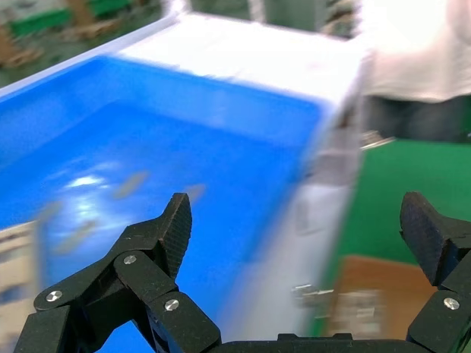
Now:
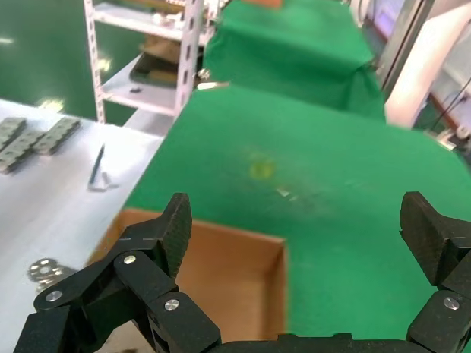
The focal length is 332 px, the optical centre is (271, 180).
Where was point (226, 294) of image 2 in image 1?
[385, 325]
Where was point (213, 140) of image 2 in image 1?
[359, 217]
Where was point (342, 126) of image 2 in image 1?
[460, 190]
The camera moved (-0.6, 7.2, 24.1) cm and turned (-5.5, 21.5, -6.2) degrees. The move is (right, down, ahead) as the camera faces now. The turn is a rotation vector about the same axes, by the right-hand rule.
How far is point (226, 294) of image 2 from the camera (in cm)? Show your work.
In image 1: (385, 325)
Lens distortion: small
Without the rotation = (385, 325) rotated by (5.5, -21.5, 6.2) degrees = (242, 287)
Shift in x = 242 - 226 = 16 px
Pixels from centre = 242 - 271 = -29 px
Depth = (focal length · move right - pixels from centre · move ahead) / shift = (332 · (-0.6) - (-29) · 24.1) / 16 = (-199.2 - (-698.9)) / 16 = 499.7 / 16 = 31.2 cm
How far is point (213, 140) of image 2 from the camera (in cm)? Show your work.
In image 1: (359, 217)
Lens distortion: small
Without the rotation = (359, 217) rotated by (5.5, -21.5, 6.2) degrees = (230, 186)
Shift in y = 186 - 140 = 46 px
Pixels from centre = 186 - 180 = 6 px
Depth = (focal length · move down - pixels from centre · move ahead) / shift = (332 · 7.2 - 6 · 24.1) / 46 = (2390.4 - 144.6) / 46 = 2245.8 / 46 = 48.8 cm
